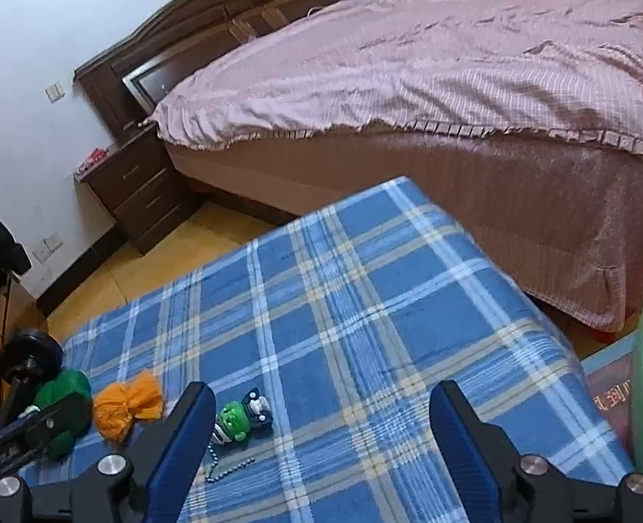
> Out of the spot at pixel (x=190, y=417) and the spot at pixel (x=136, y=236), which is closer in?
the spot at pixel (x=190, y=417)
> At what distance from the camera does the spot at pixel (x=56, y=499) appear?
roughly 0.061 meters
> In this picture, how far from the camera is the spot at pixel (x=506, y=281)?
roughly 0.254 meters
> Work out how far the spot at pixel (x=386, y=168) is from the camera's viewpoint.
roughly 0.798 meters
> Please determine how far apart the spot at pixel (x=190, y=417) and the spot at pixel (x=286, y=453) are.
roughly 0.138 meters
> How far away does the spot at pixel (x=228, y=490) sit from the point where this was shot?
roughly 0.204 meters
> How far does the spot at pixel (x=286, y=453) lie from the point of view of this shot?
roughly 0.211 meters
